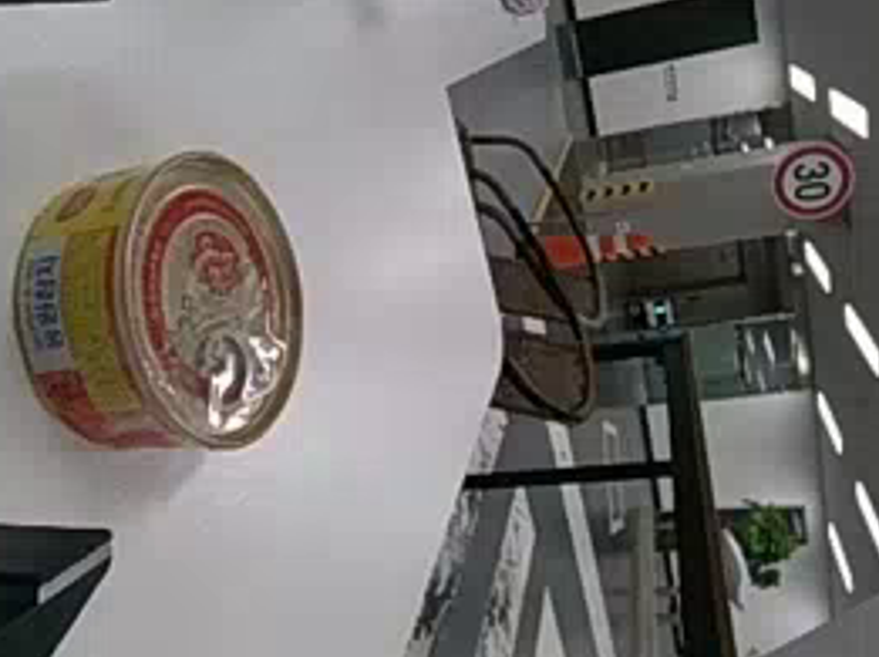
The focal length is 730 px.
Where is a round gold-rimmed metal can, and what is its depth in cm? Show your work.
Pixel: (156, 277)
Endpoints: (158, 166), (158, 446)
Size in the image = 446 − 166 = 280 px
True size ≈ 6.5 cm
Depth = focal length × true size ÷ size in the image = 730 × 6.5 ÷ 280 = 16.9 cm
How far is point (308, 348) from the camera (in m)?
0.28
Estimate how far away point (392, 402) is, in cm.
35.3
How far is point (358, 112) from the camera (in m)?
0.37
